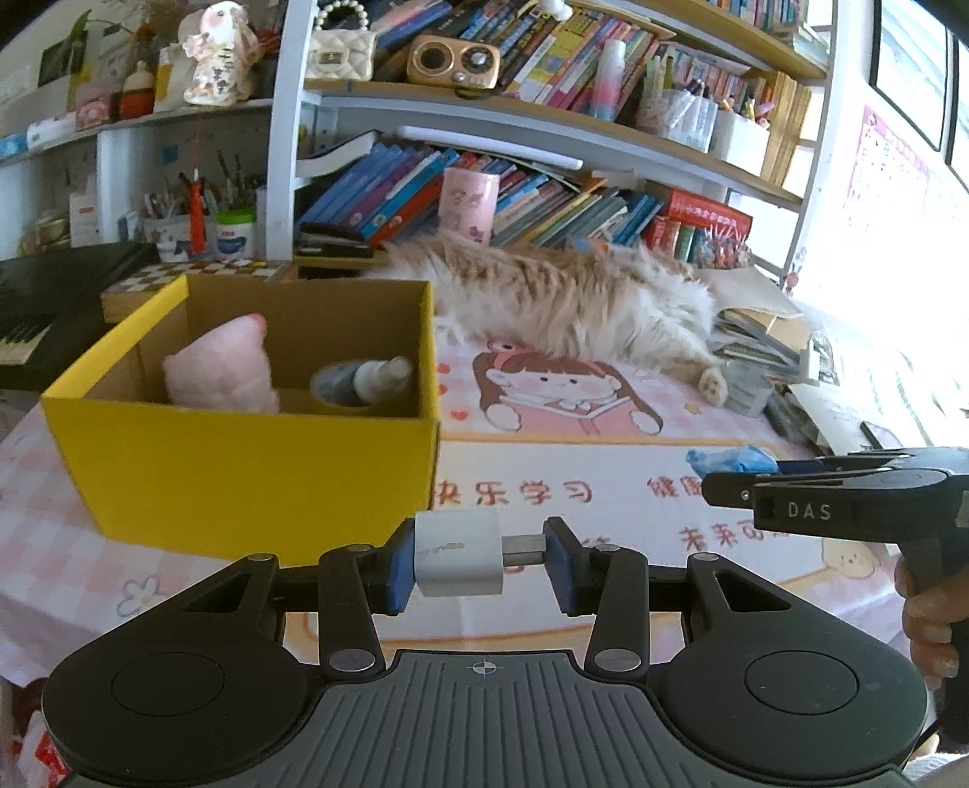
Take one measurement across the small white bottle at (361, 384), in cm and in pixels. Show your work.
Physical span ≈ 3.4 cm
Edge pixels: (359, 360), (363, 406)
Span in the image = √((363 − 359)² + (406 − 360)²) = 46 px
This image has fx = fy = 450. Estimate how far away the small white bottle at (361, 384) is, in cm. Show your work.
Depth = focal length × physical span ÷ span in the image = 450 × 3.4 ÷ 46 = 33.3 cm
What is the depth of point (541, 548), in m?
0.123
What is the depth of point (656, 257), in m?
0.653
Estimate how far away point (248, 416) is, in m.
0.183
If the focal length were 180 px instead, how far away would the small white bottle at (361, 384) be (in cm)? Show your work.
Depth = focal length × physical span ÷ span in the image = 180 × 3.4 ÷ 46 = 13.3 cm
